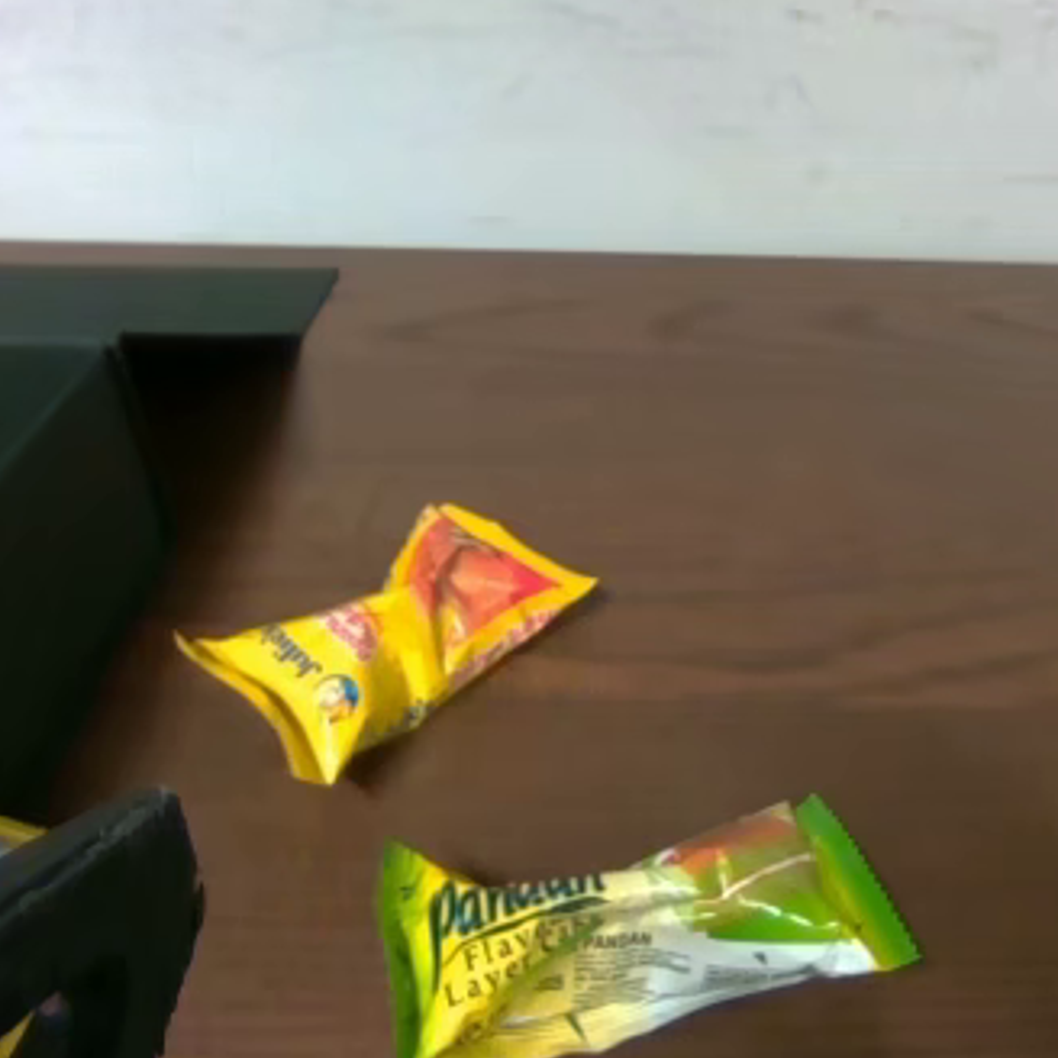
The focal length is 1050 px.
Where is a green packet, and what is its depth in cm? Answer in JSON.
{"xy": [559, 966], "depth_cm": 23.2}
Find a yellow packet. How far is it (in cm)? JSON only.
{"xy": [346, 669], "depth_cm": 28.9}
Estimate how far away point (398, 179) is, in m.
0.598
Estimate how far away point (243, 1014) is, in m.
0.242
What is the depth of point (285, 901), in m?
0.266
